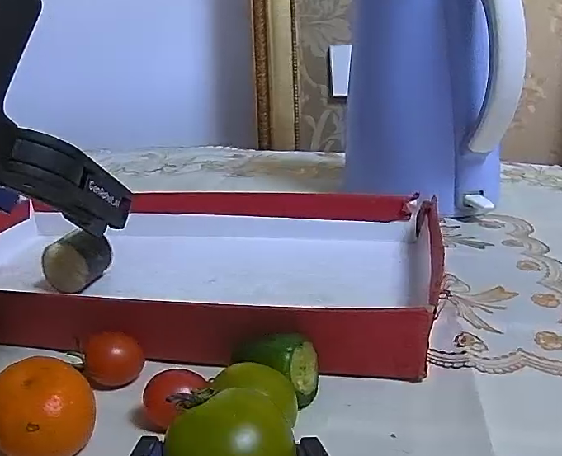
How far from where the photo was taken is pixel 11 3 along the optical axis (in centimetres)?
20.6

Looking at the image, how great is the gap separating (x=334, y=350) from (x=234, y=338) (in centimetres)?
4.5

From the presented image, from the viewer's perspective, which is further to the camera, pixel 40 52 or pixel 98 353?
pixel 40 52

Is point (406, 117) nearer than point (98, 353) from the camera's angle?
No

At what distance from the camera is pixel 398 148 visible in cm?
51.9

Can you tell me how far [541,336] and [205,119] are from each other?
934mm

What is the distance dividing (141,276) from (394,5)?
0.308 m

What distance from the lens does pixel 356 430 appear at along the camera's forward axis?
23.4 cm

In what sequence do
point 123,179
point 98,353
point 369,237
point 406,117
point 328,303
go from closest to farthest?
1. point 98,353
2. point 328,303
3. point 369,237
4. point 406,117
5. point 123,179

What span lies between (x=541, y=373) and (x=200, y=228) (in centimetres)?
27.5

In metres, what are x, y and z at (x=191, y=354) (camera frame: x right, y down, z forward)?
(-0.042, 0.059, 0.282)

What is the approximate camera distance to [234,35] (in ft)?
3.672

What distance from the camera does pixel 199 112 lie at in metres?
1.156

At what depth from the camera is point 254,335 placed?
27.2 centimetres

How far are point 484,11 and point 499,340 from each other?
0.270 metres

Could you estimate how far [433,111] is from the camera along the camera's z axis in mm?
503

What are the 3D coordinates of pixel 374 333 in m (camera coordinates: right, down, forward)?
(0.041, 0.045, 0.263)

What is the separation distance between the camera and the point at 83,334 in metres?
0.291

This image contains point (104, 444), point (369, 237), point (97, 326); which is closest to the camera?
point (104, 444)

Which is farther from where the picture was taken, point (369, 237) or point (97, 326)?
point (369, 237)

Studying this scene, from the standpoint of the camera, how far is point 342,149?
109.4 cm

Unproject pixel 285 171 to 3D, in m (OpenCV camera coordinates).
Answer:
(0.005, -0.065, 0.704)

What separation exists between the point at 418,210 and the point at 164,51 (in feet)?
2.706
